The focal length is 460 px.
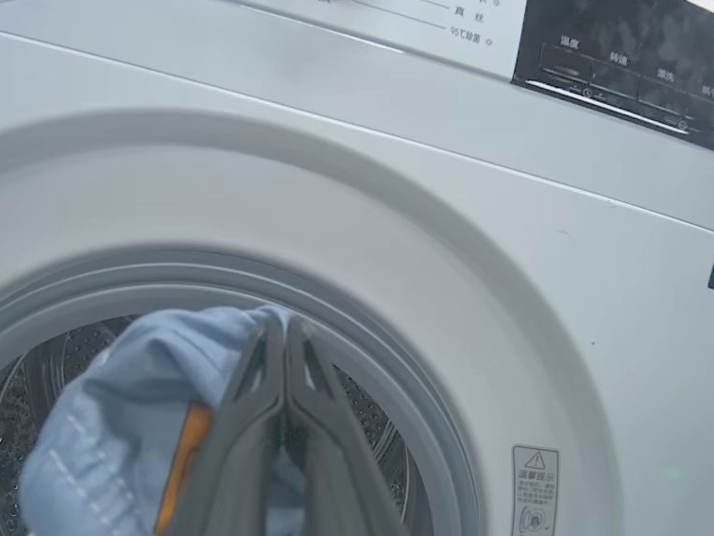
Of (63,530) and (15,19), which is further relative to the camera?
(15,19)

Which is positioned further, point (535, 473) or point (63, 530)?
point (535, 473)

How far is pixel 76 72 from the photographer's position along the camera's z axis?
201 millimetres

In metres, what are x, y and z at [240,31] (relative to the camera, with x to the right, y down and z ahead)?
(-0.052, -0.106, 0.210)

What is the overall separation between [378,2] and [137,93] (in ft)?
0.379

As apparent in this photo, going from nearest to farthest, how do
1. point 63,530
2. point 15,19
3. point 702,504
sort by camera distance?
point 63,530, point 15,19, point 702,504

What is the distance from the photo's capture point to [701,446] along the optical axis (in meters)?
0.264

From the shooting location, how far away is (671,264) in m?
0.253

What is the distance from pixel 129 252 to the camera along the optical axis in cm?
22.8

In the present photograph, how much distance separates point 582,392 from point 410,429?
0.094 metres

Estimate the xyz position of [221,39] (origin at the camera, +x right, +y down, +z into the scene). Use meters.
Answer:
(-0.061, -0.103, 0.210)

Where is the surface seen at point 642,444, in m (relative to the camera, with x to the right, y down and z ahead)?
(0.156, 0.097, 0.258)

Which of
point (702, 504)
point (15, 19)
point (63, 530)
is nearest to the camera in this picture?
point (63, 530)

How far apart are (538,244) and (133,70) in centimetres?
21.0

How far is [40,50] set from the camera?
198 mm

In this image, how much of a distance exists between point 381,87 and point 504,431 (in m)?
0.197

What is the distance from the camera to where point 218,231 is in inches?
9.26

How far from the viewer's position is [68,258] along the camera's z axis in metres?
0.222

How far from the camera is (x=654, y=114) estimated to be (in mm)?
243

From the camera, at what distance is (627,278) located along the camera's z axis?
25.0 centimetres

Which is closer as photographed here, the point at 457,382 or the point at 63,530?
the point at 63,530

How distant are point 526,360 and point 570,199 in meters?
0.087

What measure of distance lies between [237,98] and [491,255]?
146mm
